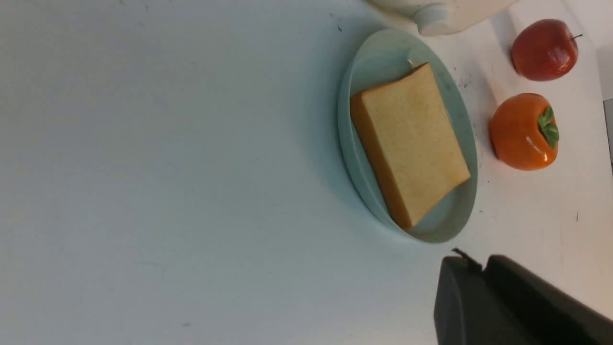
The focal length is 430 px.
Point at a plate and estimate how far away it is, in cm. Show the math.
Location: (392, 51)
Edge pixels: (383, 30), (429, 242)
Size in the image = √((429 − 383)² + (242 − 30)²) = 217 px
Actual size ≈ 18.1 cm
Distance = focal length × actual size ÷ size in the image = 430 × 18.1 ÷ 217 = 35.9 cm
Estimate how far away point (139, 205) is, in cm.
20.8
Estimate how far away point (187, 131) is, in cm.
23.4
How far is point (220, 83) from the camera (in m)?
0.255
